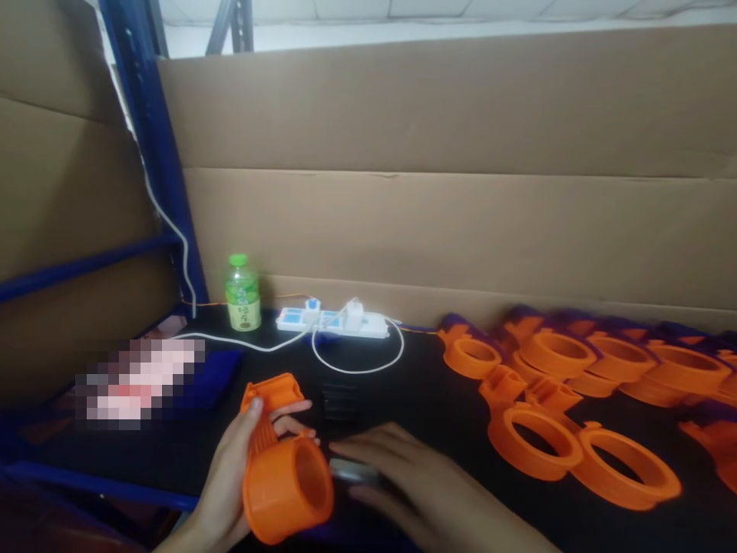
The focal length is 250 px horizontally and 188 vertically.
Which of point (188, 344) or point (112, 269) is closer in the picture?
point (112, 269)

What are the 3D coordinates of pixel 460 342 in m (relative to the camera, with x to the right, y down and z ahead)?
(0.155, 0.155, 0.484)

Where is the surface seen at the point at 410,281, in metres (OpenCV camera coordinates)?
(0.079, 0.012, 0.518)

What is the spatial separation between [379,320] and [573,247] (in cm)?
37.9

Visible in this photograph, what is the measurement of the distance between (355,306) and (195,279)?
366 millimetres

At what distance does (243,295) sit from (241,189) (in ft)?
0.815

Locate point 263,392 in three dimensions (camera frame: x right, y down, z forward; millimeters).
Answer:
(-126, 185, 280)

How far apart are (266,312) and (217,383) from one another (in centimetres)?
21.9

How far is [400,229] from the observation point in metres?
0.457

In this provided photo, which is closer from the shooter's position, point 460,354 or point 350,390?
point 350,390

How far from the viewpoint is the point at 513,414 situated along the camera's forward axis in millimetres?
362

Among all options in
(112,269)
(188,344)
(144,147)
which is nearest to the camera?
(144,147)

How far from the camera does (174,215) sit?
1.260 feet

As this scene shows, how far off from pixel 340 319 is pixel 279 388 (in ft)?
0.814

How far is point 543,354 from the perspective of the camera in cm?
46.2

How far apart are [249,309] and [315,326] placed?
0.140 meters

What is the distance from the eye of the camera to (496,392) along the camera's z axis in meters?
0.442

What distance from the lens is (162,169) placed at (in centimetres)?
34.1

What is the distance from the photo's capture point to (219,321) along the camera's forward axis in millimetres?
520

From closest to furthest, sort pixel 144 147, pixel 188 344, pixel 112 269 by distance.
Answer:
pixel 144 147 < pixel 112 269 < pixel 188 344

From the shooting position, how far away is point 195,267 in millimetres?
473

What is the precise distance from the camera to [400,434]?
0.858 feet
